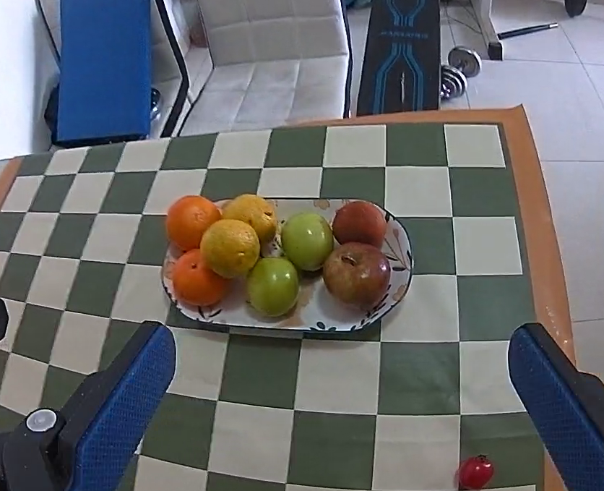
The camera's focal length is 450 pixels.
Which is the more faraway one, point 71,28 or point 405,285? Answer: Point 71,28.
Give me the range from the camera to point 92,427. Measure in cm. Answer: Approx. 7.6 cm.
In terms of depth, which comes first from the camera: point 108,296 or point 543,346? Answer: Point 543,346.
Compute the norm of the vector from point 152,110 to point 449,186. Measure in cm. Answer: Approx. 88.8 cm.
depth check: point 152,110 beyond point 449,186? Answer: Yep.
